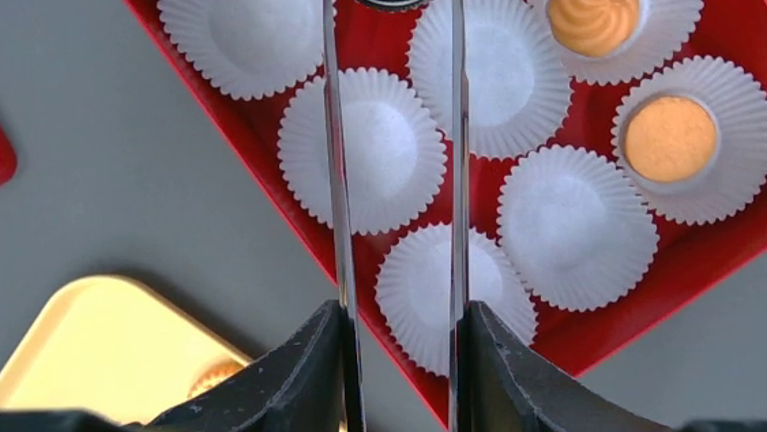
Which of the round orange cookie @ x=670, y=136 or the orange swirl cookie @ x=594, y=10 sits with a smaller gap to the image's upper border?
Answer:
the orange swirl cookie
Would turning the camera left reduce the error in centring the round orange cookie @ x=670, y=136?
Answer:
no
